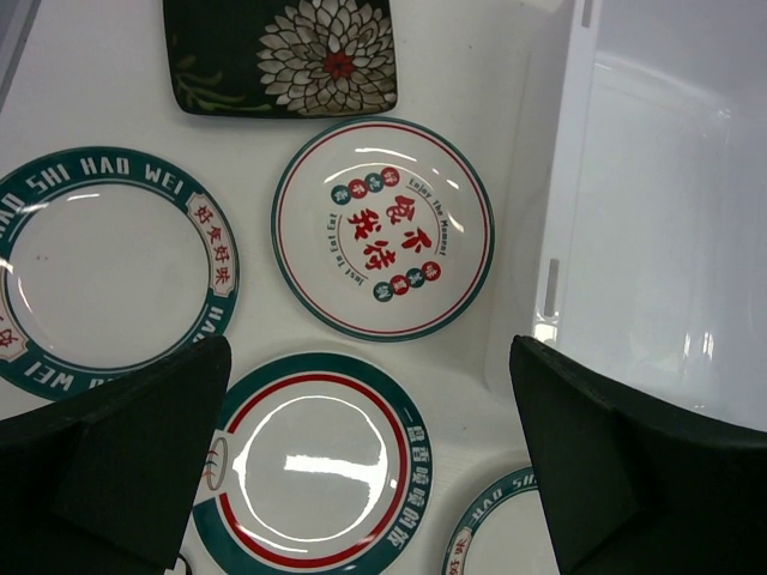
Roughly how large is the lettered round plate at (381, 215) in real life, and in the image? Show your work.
True size ≈ 19.8 cm
Edge pixels: (382, 119), (382, 340)
Size in the image = 340 − 119 = 221 px
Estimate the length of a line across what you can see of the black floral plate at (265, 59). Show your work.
True size ≈ 19.4 cm
Edge pixels: (169, 58), (394, 58)
Size in the image = 394 − 169 = 225 px
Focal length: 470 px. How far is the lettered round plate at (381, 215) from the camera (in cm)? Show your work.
Depth = focal length × true size ÷ size in the image = 470 × 19.8 ÷ 221 = 42.1 cm
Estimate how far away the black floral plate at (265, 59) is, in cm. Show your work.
Depth = focal length × true size ÷ size in the image = 470 × 19.4 ÷ 225 = 40.5 cm
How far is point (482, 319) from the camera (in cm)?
43.5
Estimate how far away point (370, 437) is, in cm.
40.0
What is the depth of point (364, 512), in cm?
39.3
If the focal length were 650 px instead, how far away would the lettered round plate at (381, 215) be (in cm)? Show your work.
Depth = focal length × true size ÷ size in the image = 650 × 19.8 ÷ 221 = 58.2 cm
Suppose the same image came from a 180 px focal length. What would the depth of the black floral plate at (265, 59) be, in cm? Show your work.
Depth = focal length × true size ÷ size in the image = 180 × 19.4 ÷ 225 = 15.5 cm
